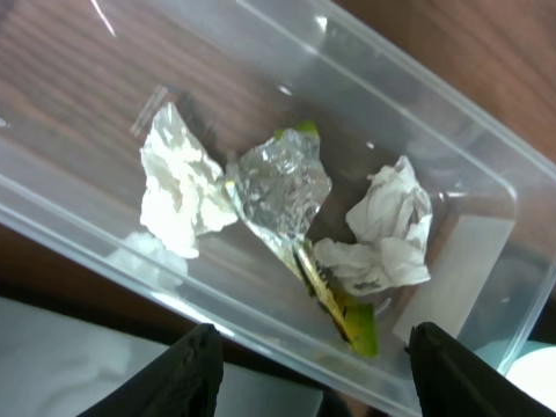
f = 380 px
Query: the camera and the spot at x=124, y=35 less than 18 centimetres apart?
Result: no
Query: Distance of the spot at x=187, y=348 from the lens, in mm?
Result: I'd say 80 millimetres.
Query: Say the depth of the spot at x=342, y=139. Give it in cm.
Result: About 24.9 centimetres from the camera.
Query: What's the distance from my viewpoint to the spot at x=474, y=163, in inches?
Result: I'd estimate 7.5 inches.
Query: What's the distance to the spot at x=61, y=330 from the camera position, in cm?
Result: Looks like 22.9 centimetres.
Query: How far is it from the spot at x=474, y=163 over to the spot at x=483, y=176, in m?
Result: Around 0.012 metres, point to point.
